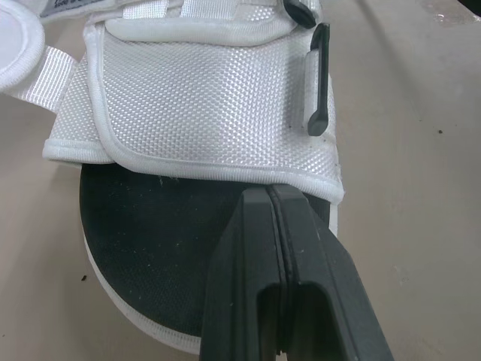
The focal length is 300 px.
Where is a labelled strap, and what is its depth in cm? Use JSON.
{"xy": [43, 88], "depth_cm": 11.0}
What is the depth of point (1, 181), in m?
0.141
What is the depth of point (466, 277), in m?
0.096
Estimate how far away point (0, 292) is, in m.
0.107
